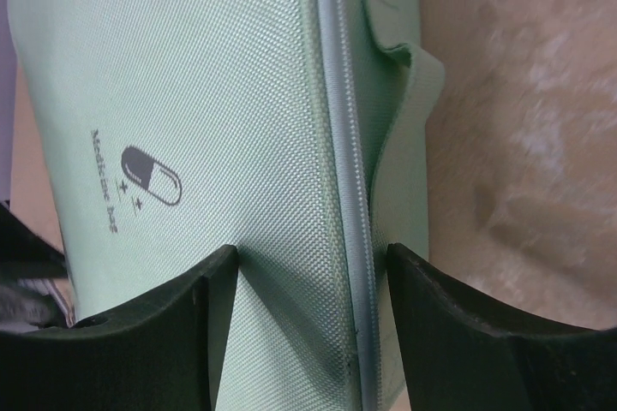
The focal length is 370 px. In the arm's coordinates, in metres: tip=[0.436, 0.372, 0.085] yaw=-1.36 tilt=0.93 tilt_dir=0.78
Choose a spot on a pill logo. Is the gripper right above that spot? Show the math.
Pill logo: at (146, 171)
Going straight down, the gripper lands at: (312, 249)
Offset right in the image ≈ -0.071 m
Offset up in the image ≈ 0.031 m
Image right, in the arm's axes = (cos(yaw), sin(yaw)) = (cos(-1.36), sin(-1.36)) = (0.209, -0.978)
Image up, in the arm's axes = (-sin(yaw), cos(yaw)) = (0.978, 0.209)
Move = offset right × image right + offset up × image up = -0.071 × (0.209, -0.978) + 0.031 × (0.978, 0.209) = (0.015, 0.076) m
Target = tip + move = (0.436, 0.372) + (0.015, 0.076) = (0.451, 0.448) m
Length of the move = √(0.015² + 0.076²) = 0.077 m
Lined up (within 0.02 m)? 0.077 ≥ 0.02, so no
